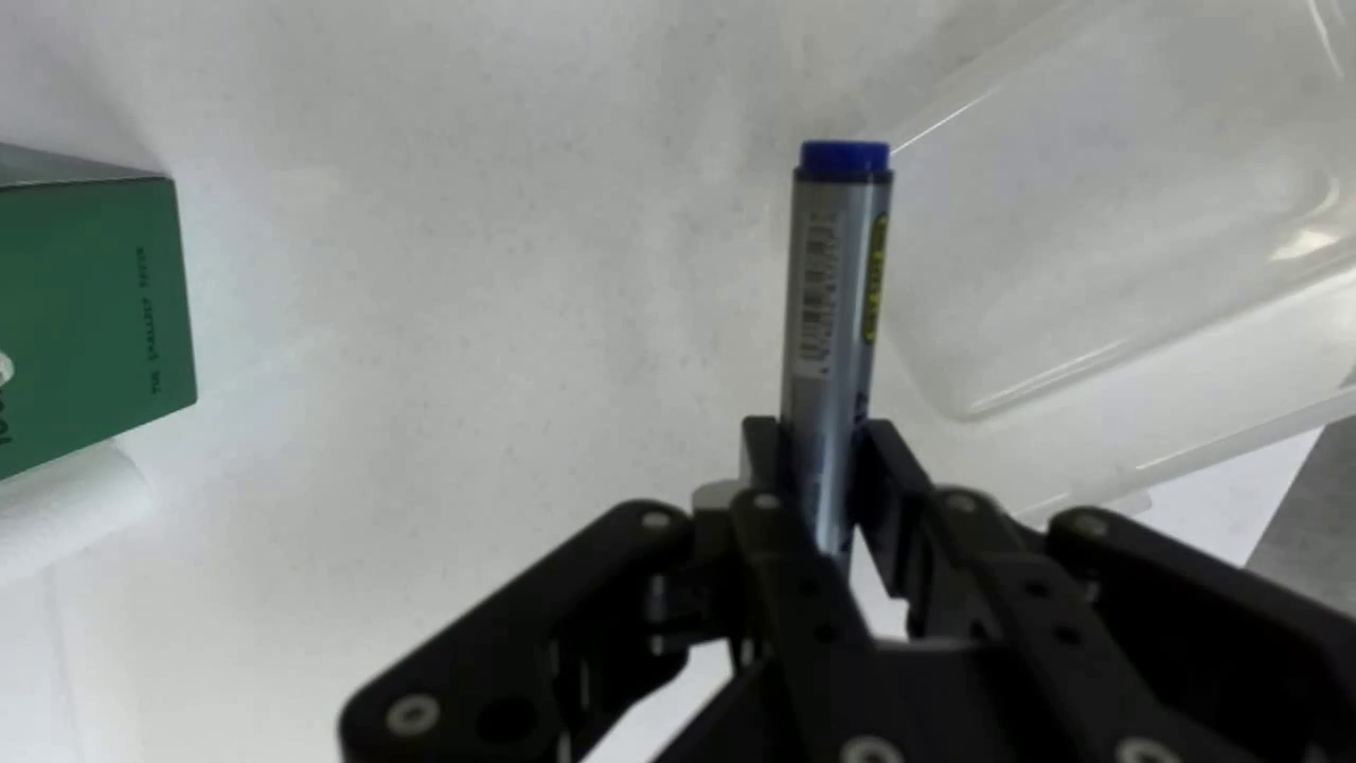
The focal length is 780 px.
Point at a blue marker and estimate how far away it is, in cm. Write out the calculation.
Pixel: (836, 276)
Edges: (784, 348), (872, 356)
Apparent size = √((872 - 784)² + (356 - 348)²) = 88 px
True size ≈ 1.7 cm
Distance = focal length × true size / apparent size = 780 × 1.7 / 88 = 15.1 cm
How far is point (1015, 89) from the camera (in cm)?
25.7
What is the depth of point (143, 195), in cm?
36.3
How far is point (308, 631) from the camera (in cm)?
45.5
